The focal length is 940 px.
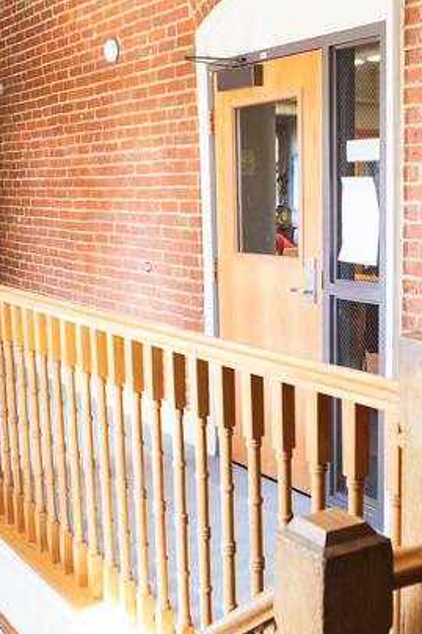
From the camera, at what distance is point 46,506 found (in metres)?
3.78

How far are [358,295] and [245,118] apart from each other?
1.18 meters

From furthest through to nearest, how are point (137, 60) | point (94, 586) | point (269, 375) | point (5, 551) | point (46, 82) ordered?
point (46, 82)
point (137, 60)
point (5, 551)
point (94, 586)
point (269, 375)

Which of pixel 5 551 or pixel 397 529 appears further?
pixel 5 551

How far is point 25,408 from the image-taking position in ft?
12.4

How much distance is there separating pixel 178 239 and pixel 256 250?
69 cm

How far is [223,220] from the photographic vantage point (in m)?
4.81

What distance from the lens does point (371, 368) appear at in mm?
3968

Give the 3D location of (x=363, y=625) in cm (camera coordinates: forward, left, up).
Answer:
(148, -24, -49)

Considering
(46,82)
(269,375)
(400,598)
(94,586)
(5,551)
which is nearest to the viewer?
(400,598)

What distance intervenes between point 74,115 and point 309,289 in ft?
8.71

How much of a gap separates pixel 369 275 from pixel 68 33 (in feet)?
10.7

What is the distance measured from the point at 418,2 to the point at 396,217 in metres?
0.77

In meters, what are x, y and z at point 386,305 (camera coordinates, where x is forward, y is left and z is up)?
(3.72, -0.69, 0.05)

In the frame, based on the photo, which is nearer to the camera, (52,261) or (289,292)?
(289,292)

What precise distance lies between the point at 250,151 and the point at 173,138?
64 centimetres

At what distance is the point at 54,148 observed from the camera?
6599mm

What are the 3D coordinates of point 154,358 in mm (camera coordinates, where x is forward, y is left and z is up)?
(2632, 157, -117)

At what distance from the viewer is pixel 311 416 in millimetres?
2058

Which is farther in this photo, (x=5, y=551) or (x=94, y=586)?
(x=5, y=551)

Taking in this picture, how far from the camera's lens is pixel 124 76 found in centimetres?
552

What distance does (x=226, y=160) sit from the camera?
15.6ft

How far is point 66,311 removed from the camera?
10.1 feet
